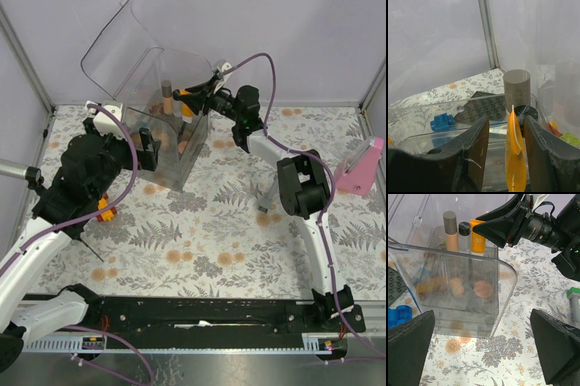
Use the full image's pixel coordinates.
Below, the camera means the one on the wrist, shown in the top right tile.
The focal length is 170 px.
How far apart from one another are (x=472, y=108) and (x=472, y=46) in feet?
0.92

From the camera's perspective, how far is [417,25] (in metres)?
0.57

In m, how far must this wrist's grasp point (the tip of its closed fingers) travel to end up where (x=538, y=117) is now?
0.04

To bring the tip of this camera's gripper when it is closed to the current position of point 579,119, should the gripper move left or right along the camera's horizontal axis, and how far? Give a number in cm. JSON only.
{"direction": "right", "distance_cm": 18.2}

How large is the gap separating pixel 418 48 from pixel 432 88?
0.522 ft

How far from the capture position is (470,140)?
0.09 m

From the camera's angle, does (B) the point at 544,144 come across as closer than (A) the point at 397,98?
Yes

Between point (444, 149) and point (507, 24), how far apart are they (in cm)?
49.8

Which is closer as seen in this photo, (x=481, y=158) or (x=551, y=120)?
(x=481, y=158)

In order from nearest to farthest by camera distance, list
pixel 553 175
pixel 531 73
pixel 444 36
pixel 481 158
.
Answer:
pixel 553 175 < pixel 481 158 < pixel 531 73 < pixel 444 36

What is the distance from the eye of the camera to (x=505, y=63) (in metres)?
0.64

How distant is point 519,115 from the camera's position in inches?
6.91

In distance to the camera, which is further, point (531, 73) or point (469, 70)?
point (469, 70)

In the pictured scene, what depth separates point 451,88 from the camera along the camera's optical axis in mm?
623

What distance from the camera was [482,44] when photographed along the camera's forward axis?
67.7 centimetres

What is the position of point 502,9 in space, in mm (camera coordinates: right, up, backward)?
(54, 255, -507)

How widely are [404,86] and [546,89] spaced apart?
0.50 meters

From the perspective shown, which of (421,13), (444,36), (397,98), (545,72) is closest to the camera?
(545,72)

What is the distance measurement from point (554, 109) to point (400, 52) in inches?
20.17

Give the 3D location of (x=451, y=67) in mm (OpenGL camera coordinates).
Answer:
(-120, 110, -684)

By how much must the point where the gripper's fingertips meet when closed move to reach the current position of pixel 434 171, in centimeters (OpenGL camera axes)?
(-3.3, -0.1, 9.9)

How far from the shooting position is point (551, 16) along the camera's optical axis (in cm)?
32.1

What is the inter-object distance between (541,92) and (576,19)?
21.8 cm

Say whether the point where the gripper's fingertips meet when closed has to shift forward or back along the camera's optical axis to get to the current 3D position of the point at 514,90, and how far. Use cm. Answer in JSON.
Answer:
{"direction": "forward", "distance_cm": 3.6}

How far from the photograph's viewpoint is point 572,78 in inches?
12.66

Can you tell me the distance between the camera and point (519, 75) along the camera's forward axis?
0.19 metres

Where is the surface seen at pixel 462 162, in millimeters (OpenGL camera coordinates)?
(-8, -25, -66)
